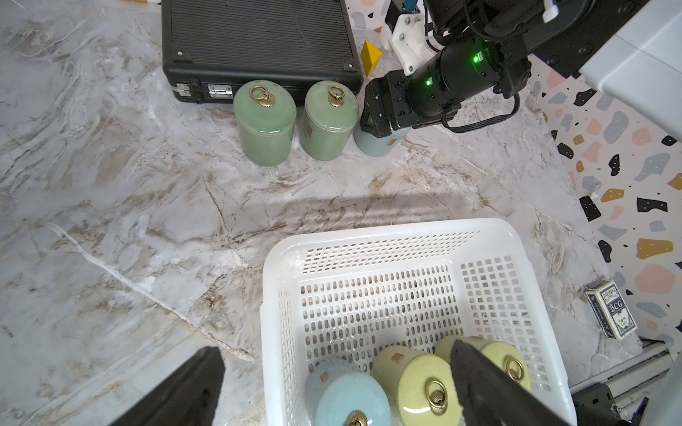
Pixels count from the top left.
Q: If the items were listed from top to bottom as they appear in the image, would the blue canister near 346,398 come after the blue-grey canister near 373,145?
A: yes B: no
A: A
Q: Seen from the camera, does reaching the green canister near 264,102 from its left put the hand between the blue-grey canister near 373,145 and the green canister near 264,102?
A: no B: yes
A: A
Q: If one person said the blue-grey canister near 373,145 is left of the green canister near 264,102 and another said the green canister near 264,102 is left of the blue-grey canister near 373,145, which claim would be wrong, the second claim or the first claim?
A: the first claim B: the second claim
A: A
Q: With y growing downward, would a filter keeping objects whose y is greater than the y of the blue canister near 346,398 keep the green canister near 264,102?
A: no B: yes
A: A
